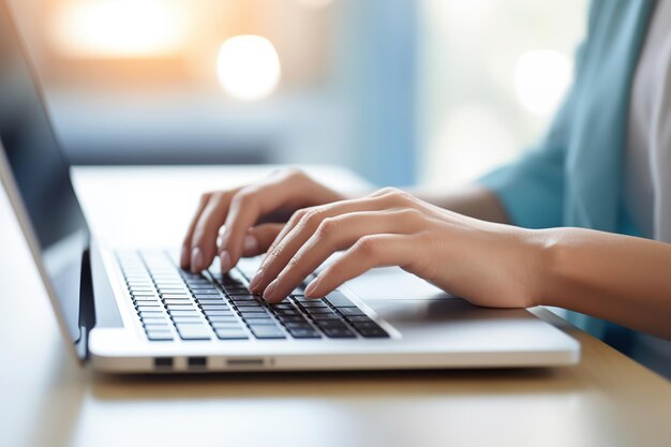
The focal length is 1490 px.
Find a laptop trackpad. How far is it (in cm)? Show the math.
Location: (392, 285)
Opposite edges: (347, 282), (450, 295)
Apparent size = sqrt((450 - 347)^2 + (295 - 282)^2) = 104 px
True size ≈ 6.0 cm
Depth = focal length * true size / apparent size = 1490 * 6.0 / 104 = 86.0 cm
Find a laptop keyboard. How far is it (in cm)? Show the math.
Location: (230, 306)
Opposite edges: (128, 288), (387, 333)
Apparent size = sqrt((387 - 128)^2 + (333 - 288)^2) = 263 px
True size ≈ 13.6 cm
Depth = focal length * true size / apparent size = 1490 * 13.6 / 263 = 77.0 cm
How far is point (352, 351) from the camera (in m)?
0.688
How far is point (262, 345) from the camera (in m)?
0.695
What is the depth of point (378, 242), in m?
0.764
